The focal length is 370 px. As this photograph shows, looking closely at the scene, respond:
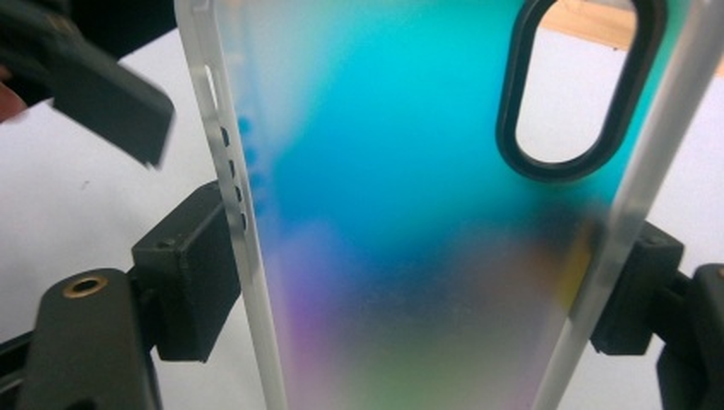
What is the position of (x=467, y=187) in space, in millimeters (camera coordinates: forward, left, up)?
(65, -18, 3)

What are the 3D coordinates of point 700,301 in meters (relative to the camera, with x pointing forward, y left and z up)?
(0.063, -0.058, -0.017)

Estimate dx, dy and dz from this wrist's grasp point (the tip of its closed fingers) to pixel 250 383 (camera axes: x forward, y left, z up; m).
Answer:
(0.078, 0.066, -0.086)

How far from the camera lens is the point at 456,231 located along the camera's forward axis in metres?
0.069

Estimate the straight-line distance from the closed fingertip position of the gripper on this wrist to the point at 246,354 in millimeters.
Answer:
135

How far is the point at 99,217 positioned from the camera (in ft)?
0.893

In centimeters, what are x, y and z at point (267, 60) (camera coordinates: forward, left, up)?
(5.7, 1.5, 2.2)

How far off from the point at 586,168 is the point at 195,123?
12.74 inches

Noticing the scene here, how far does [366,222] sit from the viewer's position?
7.0cm

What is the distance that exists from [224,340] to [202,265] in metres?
0.153

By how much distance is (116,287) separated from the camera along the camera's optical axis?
65mm

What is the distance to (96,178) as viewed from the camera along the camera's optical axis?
29.8 cm

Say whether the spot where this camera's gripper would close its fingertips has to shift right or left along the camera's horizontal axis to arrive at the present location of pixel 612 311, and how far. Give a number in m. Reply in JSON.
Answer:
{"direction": "right", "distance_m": 0.042}

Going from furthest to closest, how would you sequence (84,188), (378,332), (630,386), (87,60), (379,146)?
(84,188)
(630,386)
(87,60)
(378,332)
(379,146)

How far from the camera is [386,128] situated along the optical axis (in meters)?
0.061

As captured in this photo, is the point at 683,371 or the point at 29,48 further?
the point at 29,48

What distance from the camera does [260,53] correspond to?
0.186 feet

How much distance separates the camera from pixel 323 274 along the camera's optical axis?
0.076 metres

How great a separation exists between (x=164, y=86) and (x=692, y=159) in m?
0.432

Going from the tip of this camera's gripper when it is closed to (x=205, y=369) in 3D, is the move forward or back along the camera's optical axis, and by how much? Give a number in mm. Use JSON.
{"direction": "forward", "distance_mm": 85}

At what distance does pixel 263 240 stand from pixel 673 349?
79mm

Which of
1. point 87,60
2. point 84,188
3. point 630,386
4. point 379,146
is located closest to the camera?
point 379,146

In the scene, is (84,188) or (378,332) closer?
(378,332)

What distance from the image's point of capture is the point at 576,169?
0.205 feet

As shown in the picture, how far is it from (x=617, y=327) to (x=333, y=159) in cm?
6.7

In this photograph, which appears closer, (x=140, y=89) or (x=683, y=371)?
(x=683, y=371)
